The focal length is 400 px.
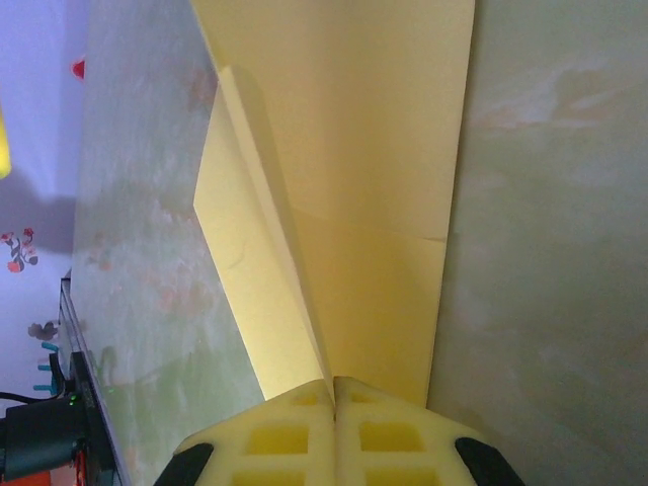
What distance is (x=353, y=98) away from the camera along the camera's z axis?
0.307ft

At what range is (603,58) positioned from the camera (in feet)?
0.200

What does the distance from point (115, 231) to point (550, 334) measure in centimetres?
33.9

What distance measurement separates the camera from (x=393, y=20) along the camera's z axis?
8.7cm

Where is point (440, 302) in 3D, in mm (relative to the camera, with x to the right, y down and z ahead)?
(24, 12, 83)

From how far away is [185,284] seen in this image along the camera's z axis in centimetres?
19.8

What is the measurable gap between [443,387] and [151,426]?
221 millimetres

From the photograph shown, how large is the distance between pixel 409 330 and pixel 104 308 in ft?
1.152

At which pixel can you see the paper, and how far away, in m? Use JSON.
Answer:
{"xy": [355, 152], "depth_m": 0.094}

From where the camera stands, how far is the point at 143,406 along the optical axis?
254 millimetres

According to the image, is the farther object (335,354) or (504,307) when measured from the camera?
(335,354)

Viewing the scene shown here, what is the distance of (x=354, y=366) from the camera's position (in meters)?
0.095

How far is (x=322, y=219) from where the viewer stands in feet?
0.326

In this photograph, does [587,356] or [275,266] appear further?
[275,266]

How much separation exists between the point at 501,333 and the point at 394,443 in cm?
2.8

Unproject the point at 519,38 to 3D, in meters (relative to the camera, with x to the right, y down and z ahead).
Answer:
(0.035, -0.037, 0.071)

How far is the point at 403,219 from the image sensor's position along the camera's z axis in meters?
0.087
